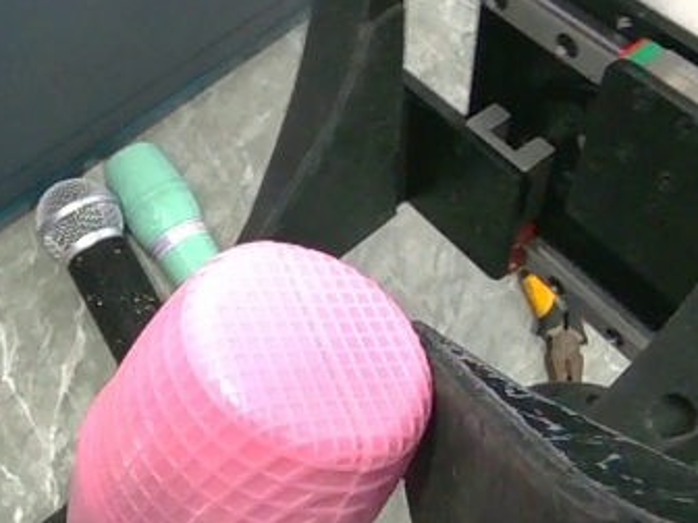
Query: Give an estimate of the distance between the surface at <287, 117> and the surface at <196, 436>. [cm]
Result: 13.5 cm
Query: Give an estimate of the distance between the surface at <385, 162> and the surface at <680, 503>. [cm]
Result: 17.9 cm
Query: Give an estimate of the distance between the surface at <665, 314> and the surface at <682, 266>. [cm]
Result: 3.5 cm
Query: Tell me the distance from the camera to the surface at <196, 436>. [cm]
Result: 11.3 cm
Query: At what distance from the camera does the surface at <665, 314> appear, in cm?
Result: 23.0 cm
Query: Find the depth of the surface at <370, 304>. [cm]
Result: 12.8 cm
